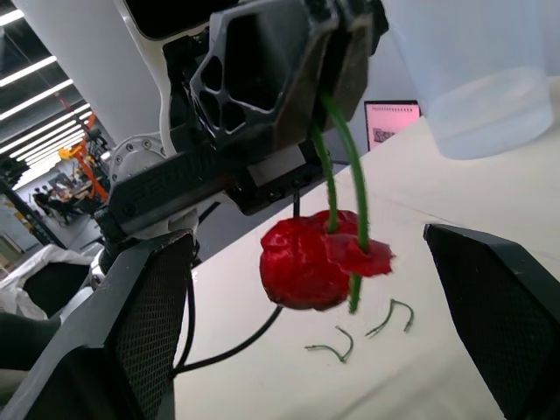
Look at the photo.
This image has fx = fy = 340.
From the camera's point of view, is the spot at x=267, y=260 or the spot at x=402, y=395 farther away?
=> the spot at x=402, y=395
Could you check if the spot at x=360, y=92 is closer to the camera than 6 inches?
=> yep
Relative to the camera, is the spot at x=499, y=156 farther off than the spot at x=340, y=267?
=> yep
